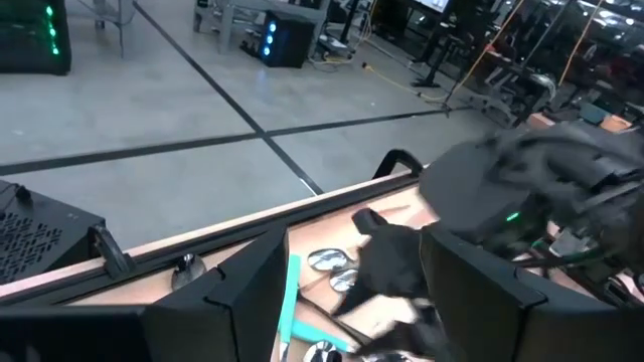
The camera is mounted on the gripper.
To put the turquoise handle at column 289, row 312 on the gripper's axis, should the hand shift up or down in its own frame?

down

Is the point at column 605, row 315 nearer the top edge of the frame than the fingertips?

no

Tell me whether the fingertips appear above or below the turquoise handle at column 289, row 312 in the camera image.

above

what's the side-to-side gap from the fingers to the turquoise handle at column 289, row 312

5.2 centimeters to the left

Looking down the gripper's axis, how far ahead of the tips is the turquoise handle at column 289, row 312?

20.1 centimeters

